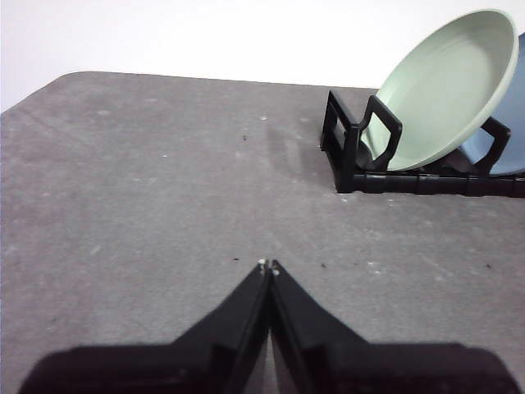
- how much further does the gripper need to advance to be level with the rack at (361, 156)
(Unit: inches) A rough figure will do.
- The rack at (361, 156): 12 in.
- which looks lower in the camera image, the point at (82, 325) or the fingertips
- The point at (82, 325) is lower in the camera image.
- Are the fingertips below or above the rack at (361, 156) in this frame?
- The fingertips appear below the rack at (361, 156) in the frame.
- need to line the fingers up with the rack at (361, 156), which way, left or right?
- I'm going with right.
